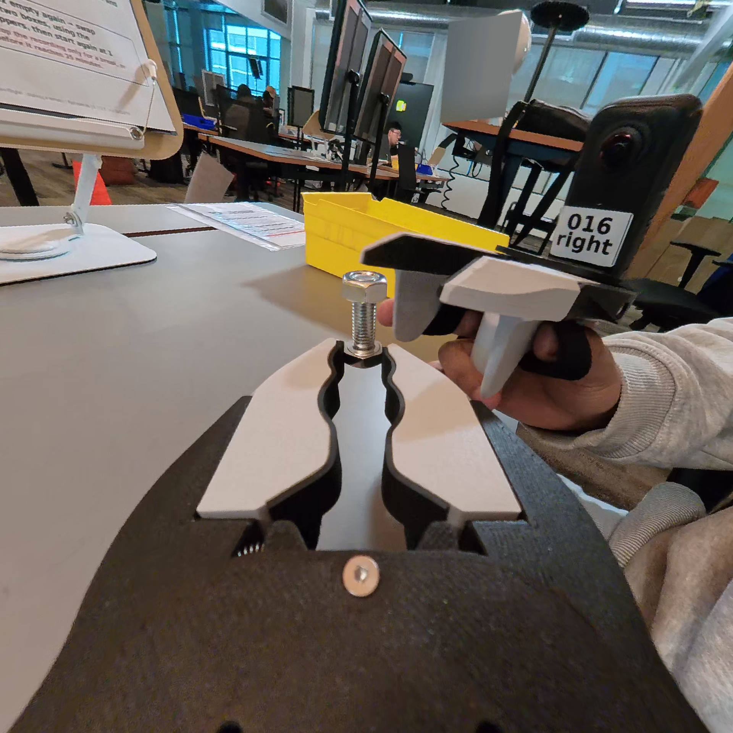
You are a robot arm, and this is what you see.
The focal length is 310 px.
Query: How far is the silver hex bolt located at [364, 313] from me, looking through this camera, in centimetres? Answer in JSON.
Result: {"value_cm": 12.2}
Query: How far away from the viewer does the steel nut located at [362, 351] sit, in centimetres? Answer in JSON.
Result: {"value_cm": 13.0}
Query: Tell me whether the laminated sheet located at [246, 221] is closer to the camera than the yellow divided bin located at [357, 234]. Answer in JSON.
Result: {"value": false}
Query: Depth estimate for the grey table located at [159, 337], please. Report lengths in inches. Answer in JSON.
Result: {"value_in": 11.2}
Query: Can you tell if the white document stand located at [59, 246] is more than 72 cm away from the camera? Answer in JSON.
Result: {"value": false}
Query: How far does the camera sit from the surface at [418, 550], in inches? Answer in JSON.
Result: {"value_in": 2.2}
